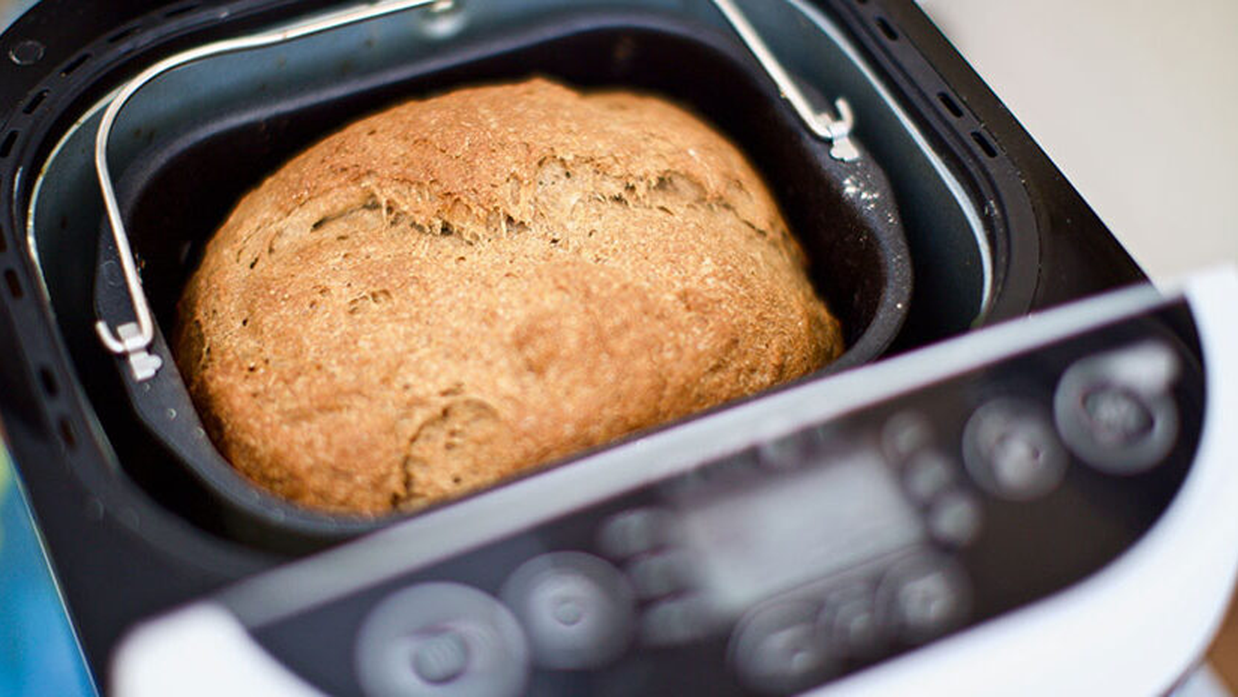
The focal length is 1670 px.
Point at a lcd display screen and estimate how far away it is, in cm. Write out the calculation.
Pixel: (797, 528)
Endpoints: (696, 555), (904, 499)
Apparent size = √((904 − 696)² + (555 − 499)²) = 215 px
Physical size ≈ 4.2 cm
Depth = focal length × physical size ÷ apparent size = 1670 × 4.2 ÷ 215 = 32.6 cm
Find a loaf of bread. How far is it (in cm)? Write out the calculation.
Pixel: (487, 293)
Endpoints: (180, 363), (789, 233)
Apparent size = √((789 − 180)² + (363 − 233)²) = 623 px
Physical size ≈ 14.9 cm
Depth = focal length × physical size ÷ apparent size = 1670 × 14.9 ÷ 623 = 39.9 cm
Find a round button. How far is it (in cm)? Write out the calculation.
Pixel: (572, 609)
Endpoints: (516, 570), (625, 648)
Apparent size = √((625 − 516)² + (648 − 570)²) = 134 px
Physical size ≈ 2.6 cm
Depth = focal length × physical size ÷ apparent size = 1670 × 2.6 ÷ 134 = 32.4 cm
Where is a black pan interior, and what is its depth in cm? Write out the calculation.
Pixel: (554, 50)
Endpoints: (102, 285), (869, 161)
Apparent size = √((869 − 102)² + (285 − 161)²) = 777 px
Physical size ≈ 20.6 cm
Depth = focal length × physical size ÷ apparent size = 1670 × 20.6 ÷ 777 = 44.3 cm
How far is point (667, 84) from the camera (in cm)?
47.7
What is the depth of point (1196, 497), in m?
0.334
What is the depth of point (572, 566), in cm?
32.5
